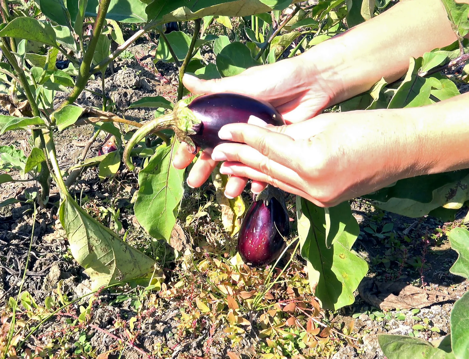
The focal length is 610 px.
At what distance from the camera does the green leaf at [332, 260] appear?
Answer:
55.2 cm
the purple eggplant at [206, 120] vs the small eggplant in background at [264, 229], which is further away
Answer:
the small eggplant in background
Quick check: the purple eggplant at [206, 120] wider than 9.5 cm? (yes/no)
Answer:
no
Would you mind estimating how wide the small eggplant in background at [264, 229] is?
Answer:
4.5 cm
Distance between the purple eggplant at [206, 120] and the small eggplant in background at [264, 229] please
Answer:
14.9 cm
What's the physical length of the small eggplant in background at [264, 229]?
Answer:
7.9 cm
